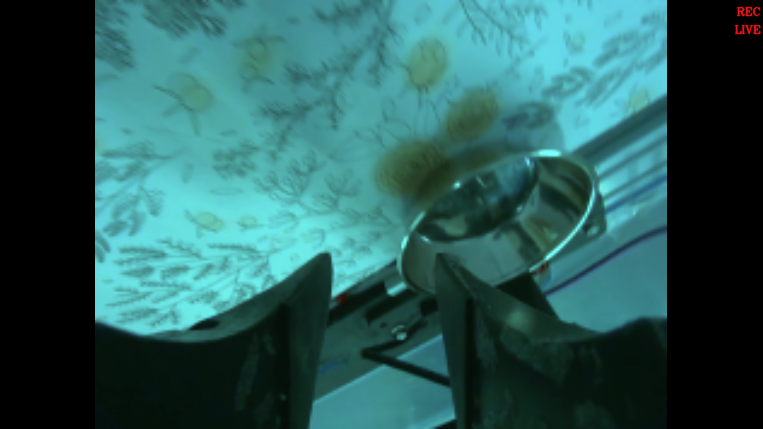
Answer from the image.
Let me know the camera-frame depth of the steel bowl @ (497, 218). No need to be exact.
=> The camera sees the steel bowl @ (497, 218) at a depth of 239 millimeters.
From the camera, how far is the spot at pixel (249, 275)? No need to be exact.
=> In this image, the depth of the spot at pixel (249, 275) is roughly 216 millimeters.
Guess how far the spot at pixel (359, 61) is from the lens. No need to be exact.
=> Seen from the camera, the spot at pixel (359, 61) lies at a depth of 139 millimeters.
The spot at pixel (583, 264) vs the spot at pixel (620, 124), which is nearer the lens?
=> Comparing the spot at pixel (583, 264) and the spot at pixel (620, 124), the smaller distance from the camera belongs to the spot at pixel (620, 124).
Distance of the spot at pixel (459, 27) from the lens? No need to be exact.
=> The distance between the lens and the spot at pixel (459, 27) is 140 millimeters.
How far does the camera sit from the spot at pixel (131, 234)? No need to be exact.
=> The distance from the camera to the spot at pixel (131, 234) is 169 millimeters.
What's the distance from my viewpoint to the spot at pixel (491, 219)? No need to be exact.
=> The spot at pixel (491, 219) appears at a camera distance of 239 millimeters.
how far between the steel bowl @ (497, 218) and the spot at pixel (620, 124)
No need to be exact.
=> From the steel bowl @ (497, 218) to the spot at pixel (620, 124) it is 91 millimeters.
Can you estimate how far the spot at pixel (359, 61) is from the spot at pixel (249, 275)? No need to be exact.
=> The distance separating the spot at pixel (249, 275) and the spot at pixel (359, 61) is roughly 145 millimeters.
